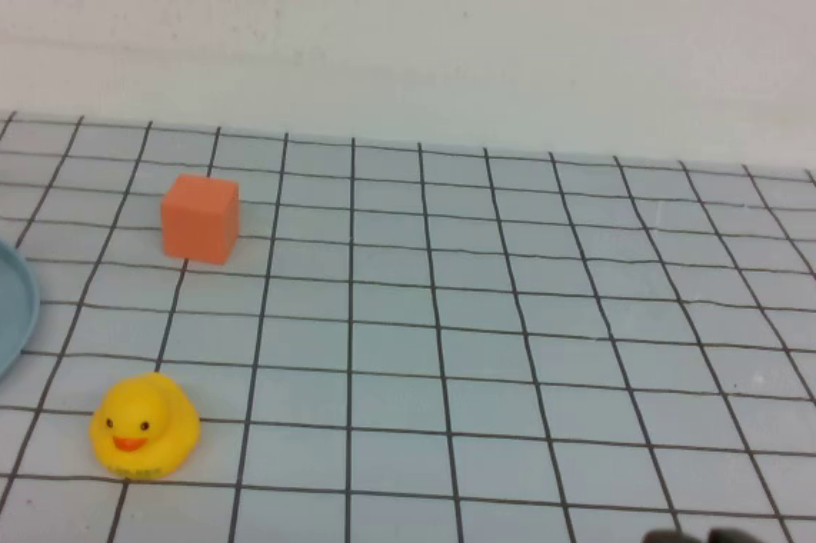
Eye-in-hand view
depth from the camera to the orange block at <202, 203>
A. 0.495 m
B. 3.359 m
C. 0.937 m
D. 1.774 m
A
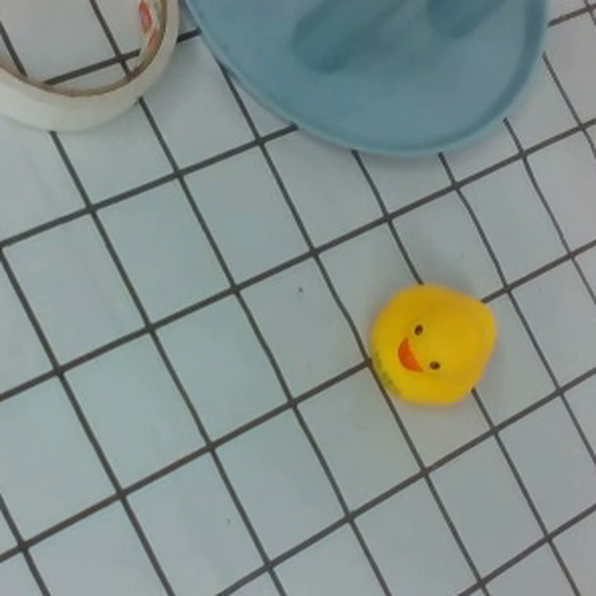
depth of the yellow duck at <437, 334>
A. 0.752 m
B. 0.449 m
B
